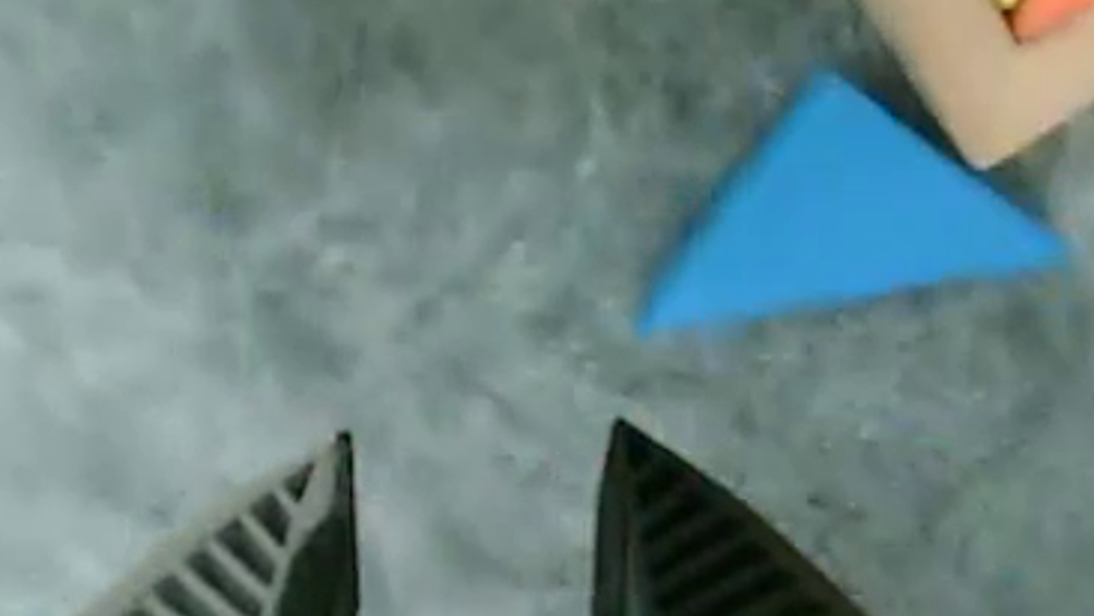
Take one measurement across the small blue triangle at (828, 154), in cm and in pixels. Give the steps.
Physical size ≈ 2.4 cm
Edges: (814, 76), (854, 300)
Size in the image = √((854 − 814)² + (300 − 76)²) = 228 px
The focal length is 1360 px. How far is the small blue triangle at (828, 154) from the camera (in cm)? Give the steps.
Depth = focal length × physical size / size in the image = 1360 × 2.4 / 228 = 14.3 cm
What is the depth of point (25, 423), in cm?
17.1
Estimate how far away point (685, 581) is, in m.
0.105
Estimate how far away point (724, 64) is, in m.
0.146
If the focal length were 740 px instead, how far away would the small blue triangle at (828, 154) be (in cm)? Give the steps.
Depth = focal length × physical size / size in the image = 740 × 2.4 / 228 = 7.8 cm
